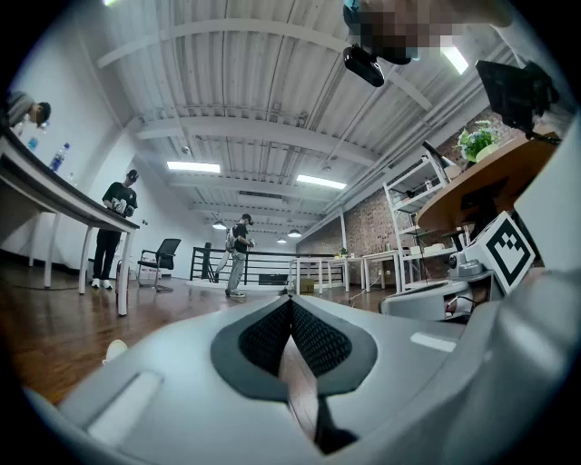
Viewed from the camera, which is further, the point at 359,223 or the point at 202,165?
the point at 359,223

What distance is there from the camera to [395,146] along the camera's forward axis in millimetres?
1981

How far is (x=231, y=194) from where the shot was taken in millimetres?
4602

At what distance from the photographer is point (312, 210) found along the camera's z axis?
18.602 feet

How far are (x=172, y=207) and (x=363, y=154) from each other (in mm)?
5509

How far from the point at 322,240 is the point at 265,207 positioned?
109.32 inches

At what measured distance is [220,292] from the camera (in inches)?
94.62

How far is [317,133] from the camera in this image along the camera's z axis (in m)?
2.292

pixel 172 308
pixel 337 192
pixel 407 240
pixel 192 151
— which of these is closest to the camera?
pixel 172 308

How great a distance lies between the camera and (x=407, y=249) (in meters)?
2.177

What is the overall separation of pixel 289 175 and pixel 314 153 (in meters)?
1.007

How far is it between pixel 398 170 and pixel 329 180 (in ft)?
5.386

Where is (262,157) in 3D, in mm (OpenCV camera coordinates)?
(-627, -1715, 3008)

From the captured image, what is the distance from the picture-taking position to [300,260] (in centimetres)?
282.8

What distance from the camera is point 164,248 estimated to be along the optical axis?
6.798 ft

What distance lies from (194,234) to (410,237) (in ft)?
23.788

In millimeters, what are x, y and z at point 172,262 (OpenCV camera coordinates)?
(-2081, 593, 1965)

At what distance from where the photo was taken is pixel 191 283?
9.380ft

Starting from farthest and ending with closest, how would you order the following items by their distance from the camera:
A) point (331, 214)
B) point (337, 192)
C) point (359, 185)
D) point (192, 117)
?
point (331, 214), point (337, 192), point (359, 185), point (192, 117)

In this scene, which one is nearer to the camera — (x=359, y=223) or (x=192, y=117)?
(x=192, y=117)

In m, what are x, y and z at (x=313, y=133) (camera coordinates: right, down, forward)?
(0.464, -1.840, 2.273)

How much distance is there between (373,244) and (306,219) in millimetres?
3218

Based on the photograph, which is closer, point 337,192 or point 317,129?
point 317,129
